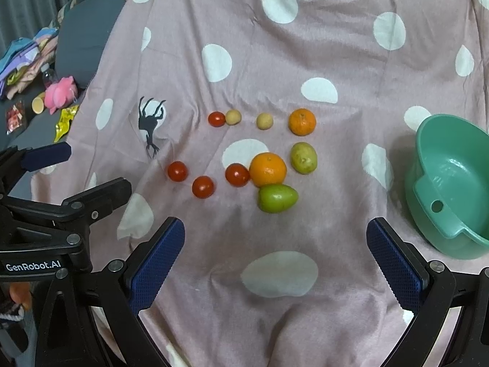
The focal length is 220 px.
Prompt: Give me the direct distance from the green fruit seen at x=275, y=197 to the green bowl seen at x=464, y=190.
Response: Roughly 27.6 centimeters in a straight line.

Prompt: Estimate the physical length of the green fruit seen at x=275, y=197 from the picture.
Response: 4.5 centimeters.

Prompt: Compared to 1.5 centimeters, is the green fruit seen at x=275, y=197 wider? (Y/N)
Response: Y

